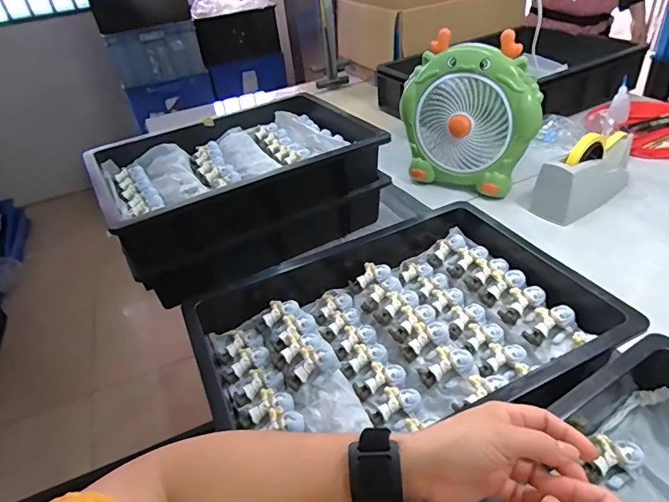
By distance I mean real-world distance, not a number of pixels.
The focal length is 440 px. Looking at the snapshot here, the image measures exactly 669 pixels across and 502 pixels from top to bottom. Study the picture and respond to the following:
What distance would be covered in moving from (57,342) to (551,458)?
2099mm

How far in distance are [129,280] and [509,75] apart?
5.521 feet

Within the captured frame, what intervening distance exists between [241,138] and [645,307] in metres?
0.830

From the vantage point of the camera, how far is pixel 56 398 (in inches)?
75.91

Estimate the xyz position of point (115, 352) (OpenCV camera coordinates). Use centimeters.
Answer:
(-93.5, 43.2, 189.8)

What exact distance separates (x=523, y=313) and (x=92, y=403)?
194.4cm

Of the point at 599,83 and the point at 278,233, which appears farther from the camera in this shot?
the point at 599,83

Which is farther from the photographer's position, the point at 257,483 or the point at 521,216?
the point at 521,216

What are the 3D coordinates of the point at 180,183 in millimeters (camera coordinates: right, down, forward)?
(-290, -126, 833)

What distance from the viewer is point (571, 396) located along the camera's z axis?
406 mm

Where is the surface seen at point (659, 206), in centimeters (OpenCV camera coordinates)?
(57.4, -7.9, 78.3)

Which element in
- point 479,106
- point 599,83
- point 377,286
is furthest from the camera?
point 599,83

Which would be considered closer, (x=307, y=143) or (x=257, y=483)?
(x=257, y=483)

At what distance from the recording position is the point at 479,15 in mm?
1585

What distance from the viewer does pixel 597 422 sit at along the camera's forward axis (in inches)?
17.87

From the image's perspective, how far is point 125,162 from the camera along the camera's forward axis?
1.009m

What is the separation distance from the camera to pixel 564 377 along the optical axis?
420 mm

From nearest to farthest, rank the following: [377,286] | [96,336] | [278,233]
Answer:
[377,286]
[278,233]
[96,336]

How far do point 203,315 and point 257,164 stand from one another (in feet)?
1.156

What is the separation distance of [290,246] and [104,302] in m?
1.431

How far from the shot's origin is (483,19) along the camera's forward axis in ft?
5.296

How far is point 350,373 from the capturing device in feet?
1.814

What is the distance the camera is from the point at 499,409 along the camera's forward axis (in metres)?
0.327
